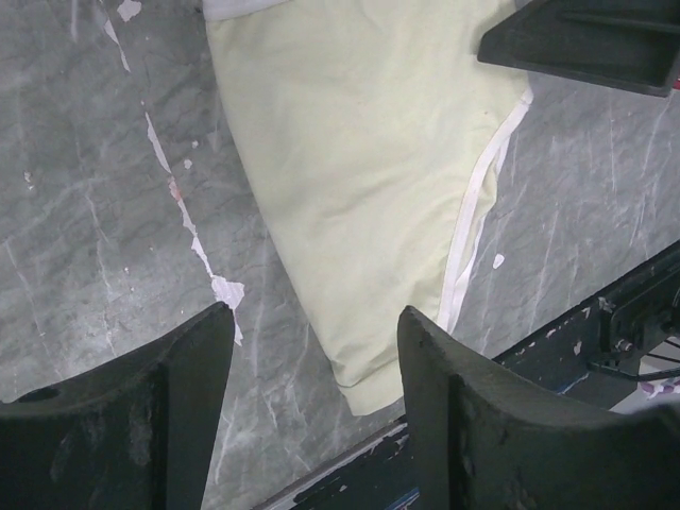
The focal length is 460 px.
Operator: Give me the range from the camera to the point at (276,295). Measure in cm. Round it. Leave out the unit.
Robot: 23
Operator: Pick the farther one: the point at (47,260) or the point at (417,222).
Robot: point at (417,222)
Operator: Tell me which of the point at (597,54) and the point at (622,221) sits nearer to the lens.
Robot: point at (597,54)
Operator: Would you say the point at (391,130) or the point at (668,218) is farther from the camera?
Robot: point at (668,218)
